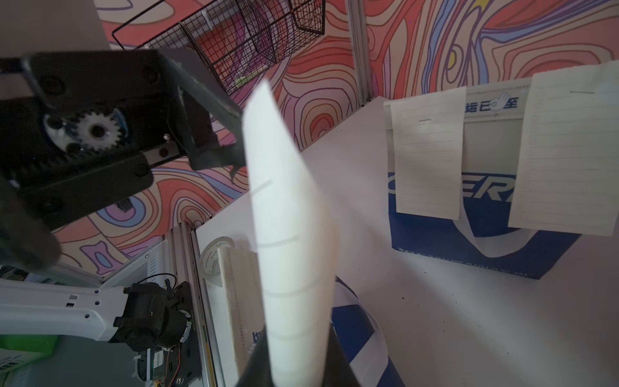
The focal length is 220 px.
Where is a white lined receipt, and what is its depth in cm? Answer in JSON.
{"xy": [428, 116], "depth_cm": 24.8}
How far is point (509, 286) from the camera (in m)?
0.326
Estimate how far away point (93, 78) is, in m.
0.105
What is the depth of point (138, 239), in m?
0.644
